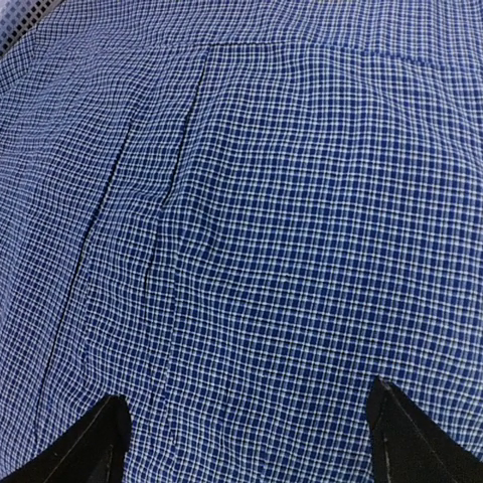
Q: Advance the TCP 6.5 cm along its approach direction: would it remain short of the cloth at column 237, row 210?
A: yep
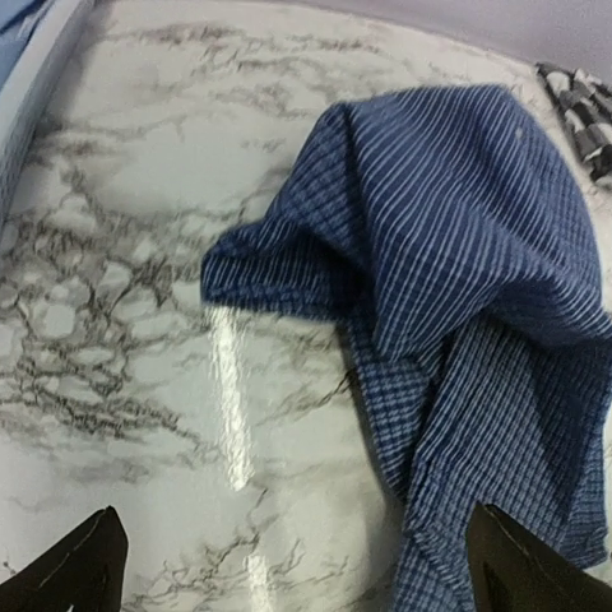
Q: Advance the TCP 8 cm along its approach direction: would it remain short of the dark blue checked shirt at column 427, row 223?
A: yep
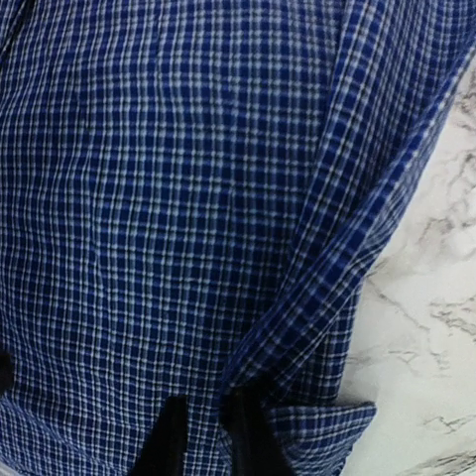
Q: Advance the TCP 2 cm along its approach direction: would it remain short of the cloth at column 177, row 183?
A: yep
